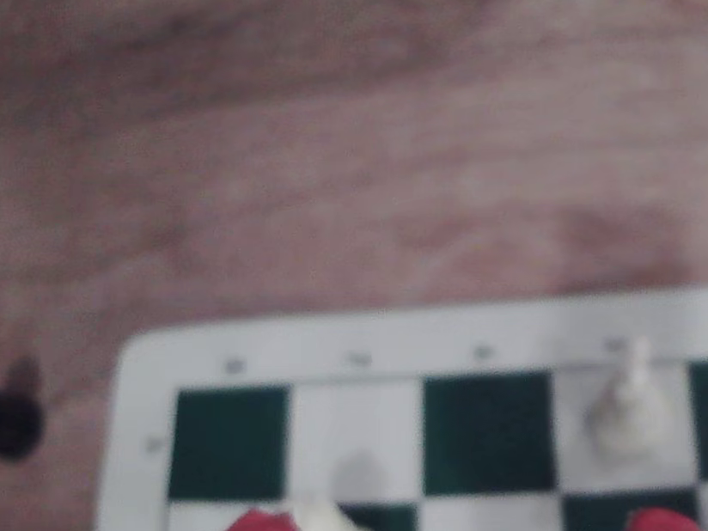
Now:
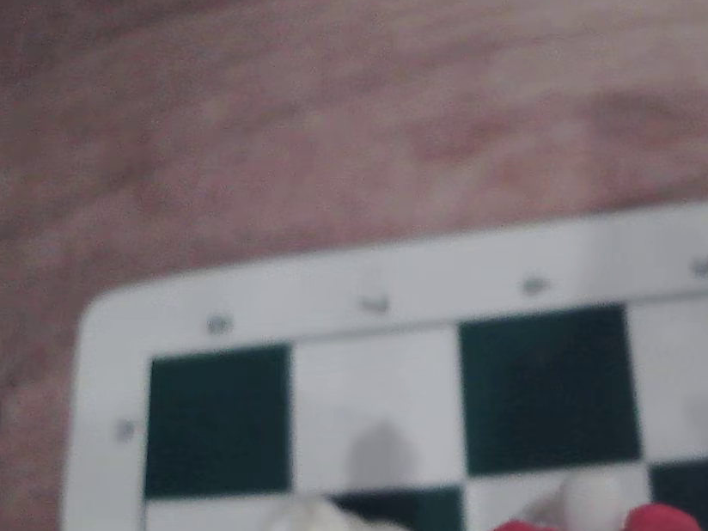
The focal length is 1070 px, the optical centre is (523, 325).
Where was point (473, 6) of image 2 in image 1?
[450, 124]
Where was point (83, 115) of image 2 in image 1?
[125, 184]
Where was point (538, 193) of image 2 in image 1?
[491, 281]
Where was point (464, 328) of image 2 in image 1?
[427, 381]
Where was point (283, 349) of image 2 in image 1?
[286, 389]
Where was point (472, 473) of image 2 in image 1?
[427, 493]
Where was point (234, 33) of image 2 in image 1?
[254, 129]
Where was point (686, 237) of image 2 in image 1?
[604, 322]
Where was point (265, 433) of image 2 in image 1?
[266, 454]
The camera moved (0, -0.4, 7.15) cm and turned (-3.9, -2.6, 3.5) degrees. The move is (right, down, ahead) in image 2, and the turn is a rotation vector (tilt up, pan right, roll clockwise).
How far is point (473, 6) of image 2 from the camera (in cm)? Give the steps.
Same point in image 1: (450, 124)
Lens distortion: too large to triangulate
Depth ≈ 27.6 cm
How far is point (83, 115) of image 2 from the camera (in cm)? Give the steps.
Same point in image 1: (125, 184)
Lens distortion: too large to triangulate
Depth ≈ 28.1 cm
